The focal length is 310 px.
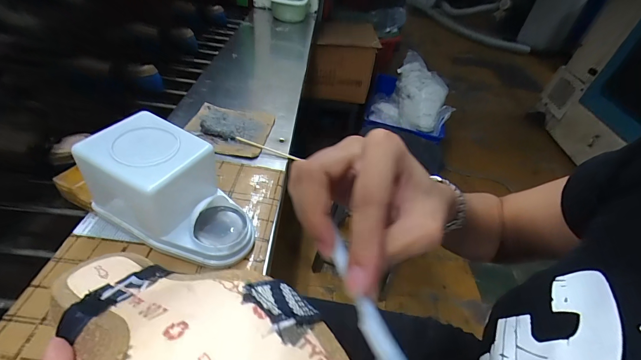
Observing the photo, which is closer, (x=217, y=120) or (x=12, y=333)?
(x=12, y=333)

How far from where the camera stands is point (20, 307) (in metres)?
0.301

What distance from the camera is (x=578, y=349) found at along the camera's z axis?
0.172 metres

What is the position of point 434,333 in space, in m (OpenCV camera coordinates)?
(0.159, 0.215, 0.425)

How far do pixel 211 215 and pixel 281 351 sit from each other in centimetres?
28.3

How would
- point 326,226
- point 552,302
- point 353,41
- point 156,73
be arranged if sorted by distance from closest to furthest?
point 326,226, point 552,302, point 156,73, point 353,41

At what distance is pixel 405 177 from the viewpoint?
7.19 inches

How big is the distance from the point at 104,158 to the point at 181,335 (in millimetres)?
250

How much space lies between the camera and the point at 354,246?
0.480 feet

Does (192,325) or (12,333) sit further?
(12,333)

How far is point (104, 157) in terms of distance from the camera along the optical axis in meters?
0.303

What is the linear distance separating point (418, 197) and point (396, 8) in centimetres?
224.6

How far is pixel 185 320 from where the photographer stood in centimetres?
13.4

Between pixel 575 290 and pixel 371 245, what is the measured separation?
15.6cm

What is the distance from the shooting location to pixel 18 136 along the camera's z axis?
454mm

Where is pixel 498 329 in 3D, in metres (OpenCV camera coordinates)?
(0.126, 0.106, 0.216)

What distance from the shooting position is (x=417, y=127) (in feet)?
5.673

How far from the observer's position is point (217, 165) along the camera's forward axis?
1.592 feet

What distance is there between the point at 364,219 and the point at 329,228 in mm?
19

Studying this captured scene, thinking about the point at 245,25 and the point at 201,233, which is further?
the point at 245,25

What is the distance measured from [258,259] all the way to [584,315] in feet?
0.992

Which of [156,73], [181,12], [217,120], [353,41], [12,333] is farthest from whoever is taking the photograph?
[353,41]

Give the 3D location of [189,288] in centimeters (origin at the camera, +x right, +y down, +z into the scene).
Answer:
(-6.9, 5.7, 15.9)
